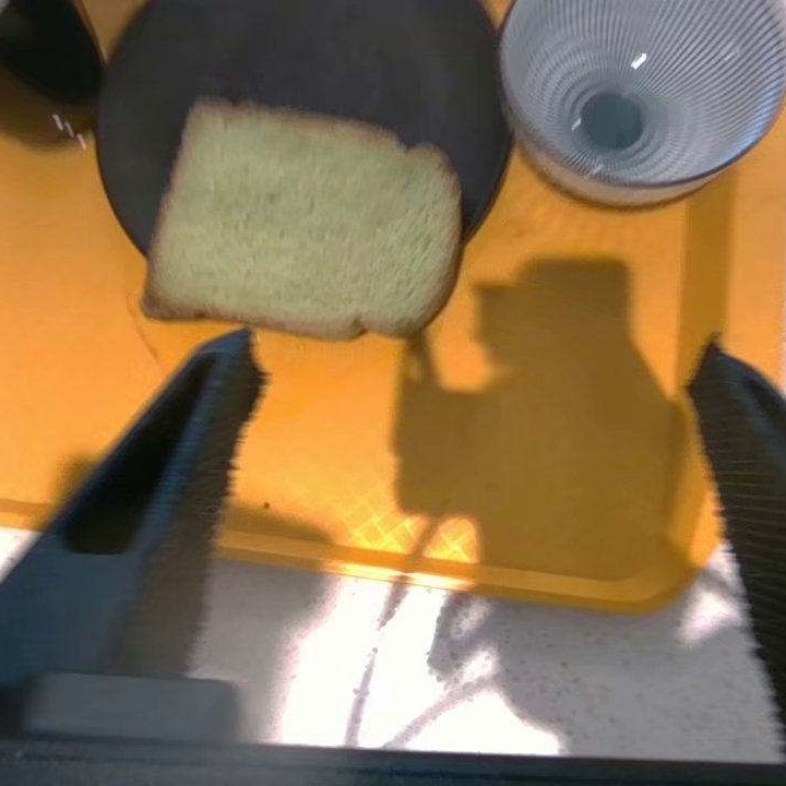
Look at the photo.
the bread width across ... 13.2 cm
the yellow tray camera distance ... 31.8 cm
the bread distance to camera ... 30.6 cm
